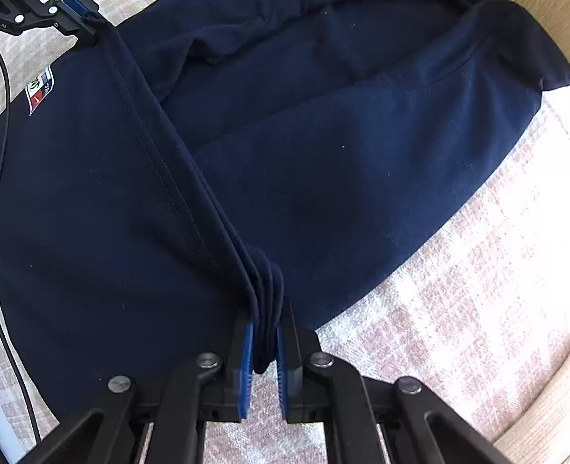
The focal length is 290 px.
Can you tell how far the spot at (413, 141) is from the camera, in millimetres?
144 mm
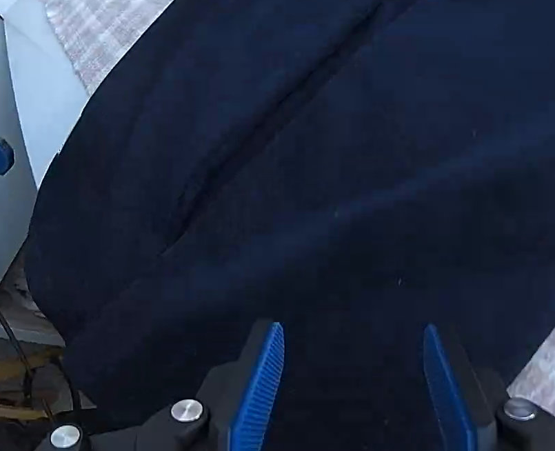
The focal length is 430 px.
Can you tell how far the spot at (553, 264) is from the camera, in millimetres?
143 mm
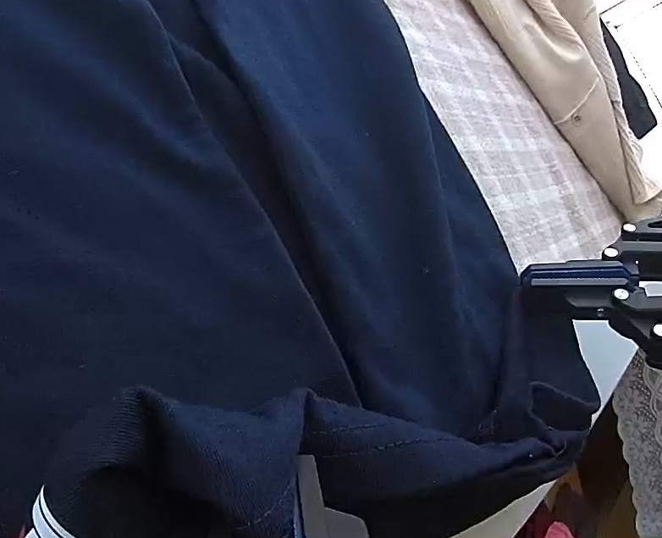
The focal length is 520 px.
Can you tell how far the spot at (237, 302) is from the camera, in millimetres?
140 mm
